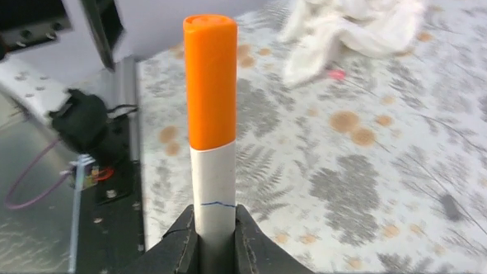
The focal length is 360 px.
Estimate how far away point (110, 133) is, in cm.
62.3
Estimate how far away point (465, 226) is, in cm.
39.0
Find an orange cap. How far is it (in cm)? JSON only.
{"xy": [209, 28], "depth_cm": 7.5}
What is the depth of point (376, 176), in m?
0.460
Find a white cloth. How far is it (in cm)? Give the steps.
Location: (358, 11)
Edges: (284, 26), (419, 26)
Size in pixels = 419 - 284 = 135 px
Real size ~ 21.7 cm
Depth = focal length * real size / size in pixels = 360 * 21.7 / 135 = 57.9 cm
